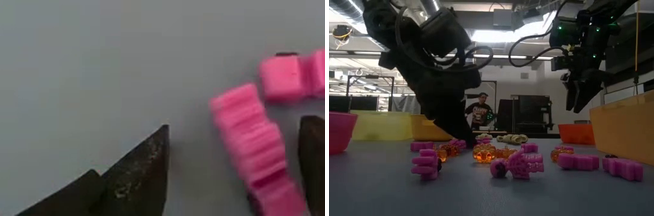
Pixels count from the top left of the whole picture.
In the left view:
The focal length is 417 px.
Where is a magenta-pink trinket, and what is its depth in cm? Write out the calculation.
Pixel: (257, 151)
Edges: (237, 168), (284, 147)
Apparent span = √((284 − 237)² + (168 − 147)²) = 51 px
Real span ≈ 1.2 cm
Depth = focal length × real span ÷ apparent span = 417 × 1.2 ÷ 51 = 9.8 cm
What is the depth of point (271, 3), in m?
0.120
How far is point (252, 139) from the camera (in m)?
0.096
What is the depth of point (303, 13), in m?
0.119
